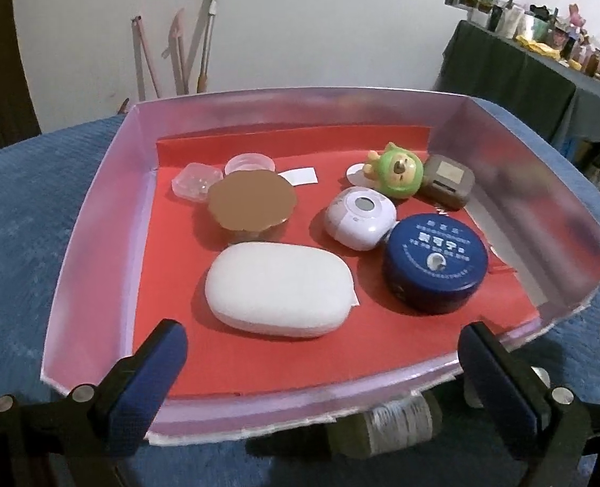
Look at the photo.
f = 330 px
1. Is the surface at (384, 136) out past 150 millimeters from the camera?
yes
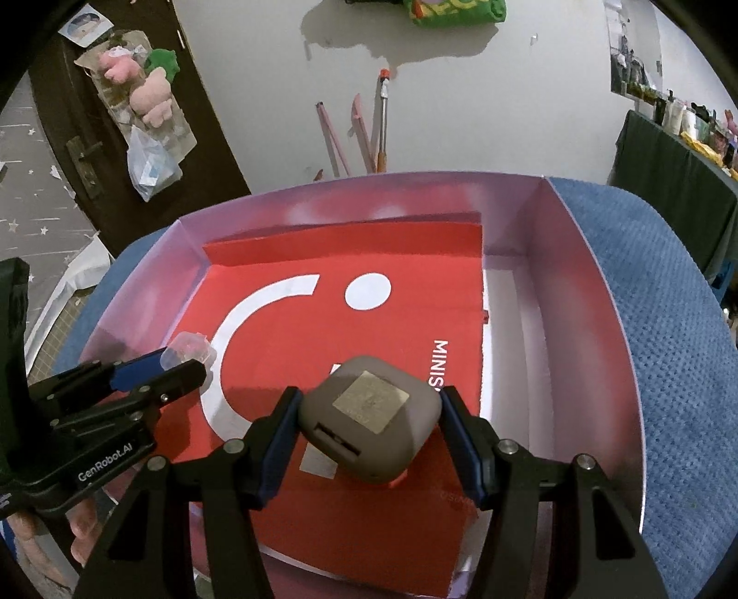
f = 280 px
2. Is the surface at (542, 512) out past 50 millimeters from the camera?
yes
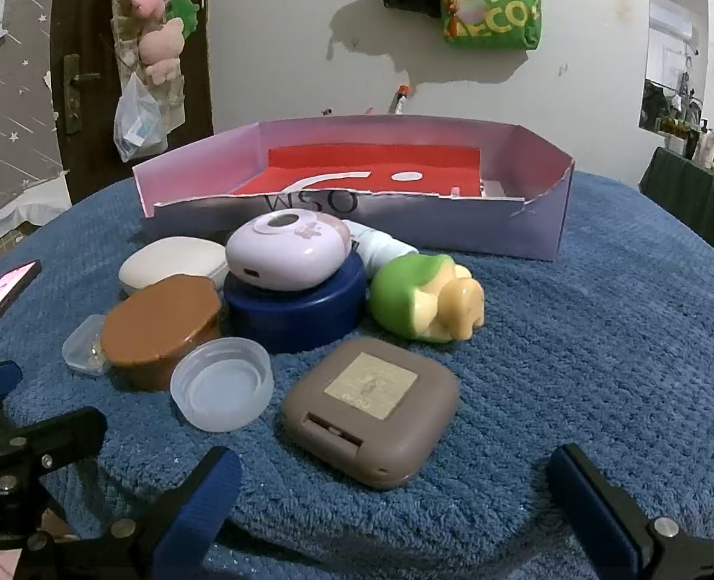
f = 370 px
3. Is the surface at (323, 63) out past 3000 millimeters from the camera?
no
